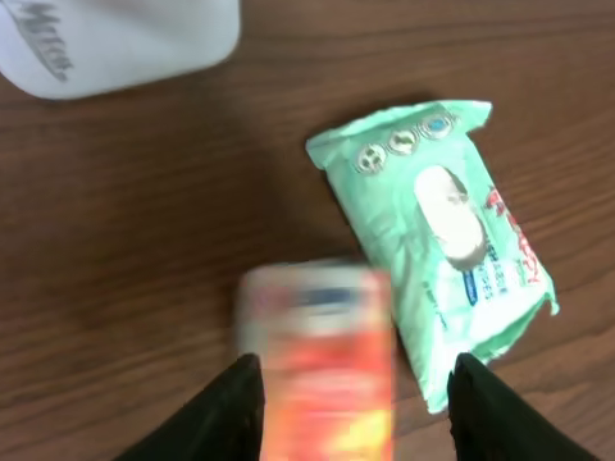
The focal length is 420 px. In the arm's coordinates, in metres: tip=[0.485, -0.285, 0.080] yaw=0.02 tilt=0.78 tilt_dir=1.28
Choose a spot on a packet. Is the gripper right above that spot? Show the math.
Packet: at (433, 224)
Going straight down, the gripper lands at: (304, 368)
Gap right in the image ≈ 0.046 m
Gap up in the image ≈ 0.053 m
Image right, in the arm's axes = (cos(yaw), sin(yaw)) = (cos(0.02), sin(0.02)) = (1.000, 0.020)
Image up, in the arm's axes = (-sin(yaw), cos(yaw)) = (-0.020, 1.000)
Move = gap right * image right + gap up * image up = 0.046 * (1.000, 0.020) + 0.053 * (-0.020, 1.000) = (0.045, 0.054) m
New position = tip + move = (0.485, -0.285) + (0.045, 0.054) = (0.530, -0.231) m
Distance to move = sqrt(0.045^2 + 0.054^2) = 0.070 m
Lined up (within 0.02 m)? 0.070 >= 0.02, so no
